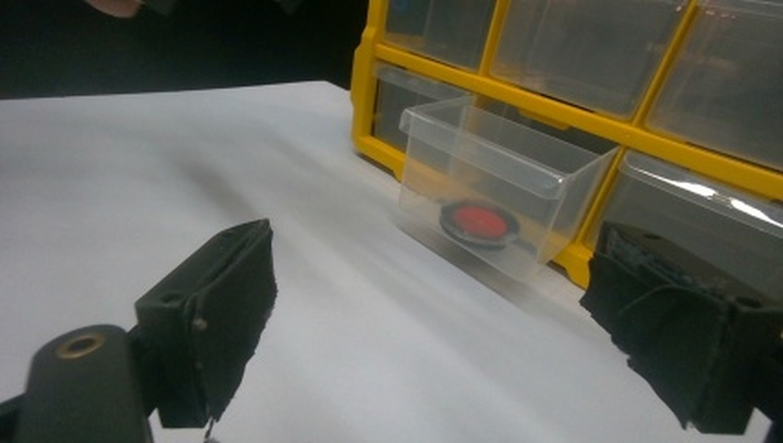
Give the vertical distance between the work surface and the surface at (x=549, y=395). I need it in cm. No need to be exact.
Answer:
0cm
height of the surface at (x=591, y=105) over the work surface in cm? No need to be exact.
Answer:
12cm
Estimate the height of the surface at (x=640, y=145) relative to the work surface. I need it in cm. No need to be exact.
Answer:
11cm
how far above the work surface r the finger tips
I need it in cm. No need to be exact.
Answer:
12cm
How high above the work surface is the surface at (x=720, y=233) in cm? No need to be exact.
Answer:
8cm
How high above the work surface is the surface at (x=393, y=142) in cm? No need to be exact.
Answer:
3cm
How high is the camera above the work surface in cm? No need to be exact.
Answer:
18cm
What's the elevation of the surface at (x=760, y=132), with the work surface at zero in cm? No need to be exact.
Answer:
14cm
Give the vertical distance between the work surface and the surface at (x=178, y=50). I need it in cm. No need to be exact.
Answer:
5cm
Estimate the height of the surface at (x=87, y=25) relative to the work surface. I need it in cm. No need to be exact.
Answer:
8cm
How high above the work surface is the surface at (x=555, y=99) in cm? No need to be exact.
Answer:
12cm
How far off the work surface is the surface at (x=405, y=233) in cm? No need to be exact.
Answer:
0cm
